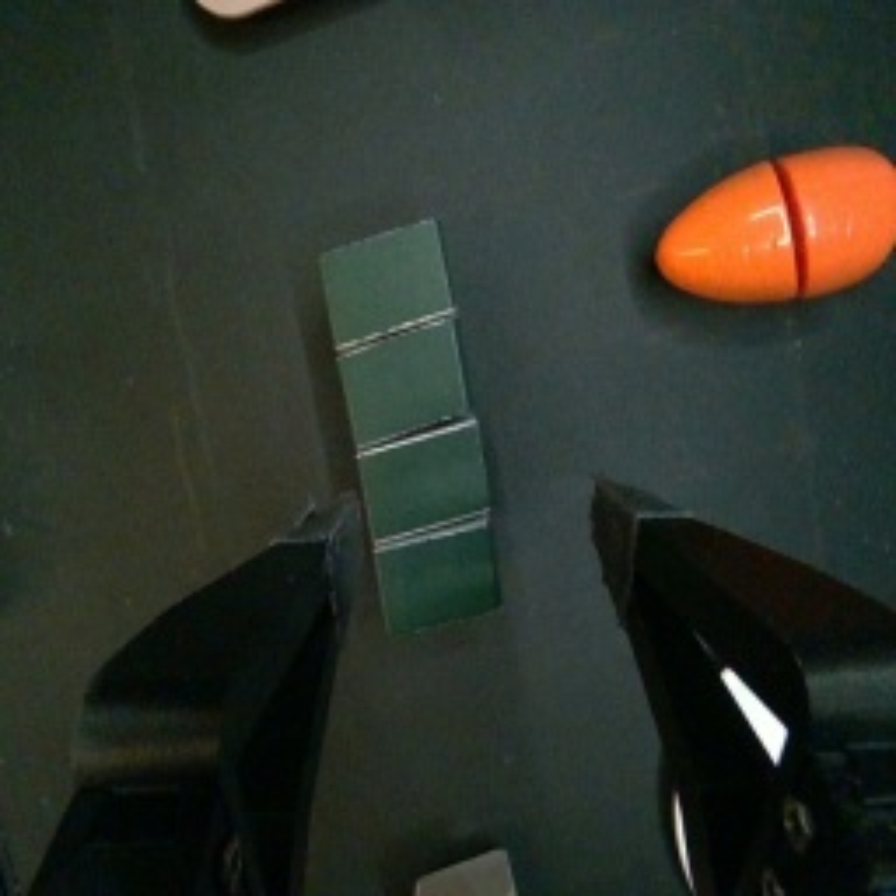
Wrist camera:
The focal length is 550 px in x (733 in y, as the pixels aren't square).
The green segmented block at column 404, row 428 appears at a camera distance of 6.5 inches.
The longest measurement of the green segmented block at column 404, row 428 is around 1.3 inches.
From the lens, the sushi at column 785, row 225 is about 6.9 inches away.
